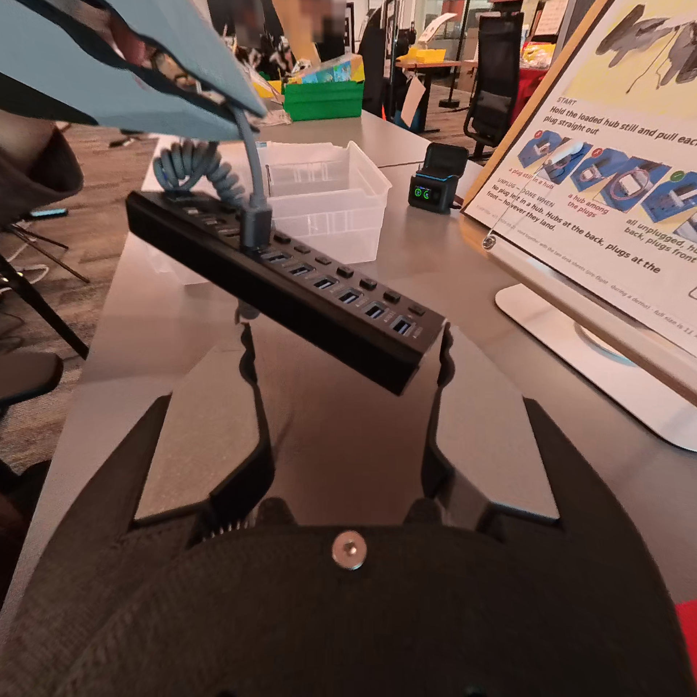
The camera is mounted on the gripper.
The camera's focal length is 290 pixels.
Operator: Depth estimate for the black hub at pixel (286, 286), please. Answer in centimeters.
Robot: ~12.1 centimeters
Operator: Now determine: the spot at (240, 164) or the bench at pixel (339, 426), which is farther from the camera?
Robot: the spot at (240, 164)
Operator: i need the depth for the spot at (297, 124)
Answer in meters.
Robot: ~1.042 meters
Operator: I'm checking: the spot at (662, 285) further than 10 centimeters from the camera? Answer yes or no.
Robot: yes
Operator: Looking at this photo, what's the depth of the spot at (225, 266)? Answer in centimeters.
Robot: ~12.8 centimeters
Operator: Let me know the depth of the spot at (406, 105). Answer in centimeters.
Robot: ~367.2 centimeters
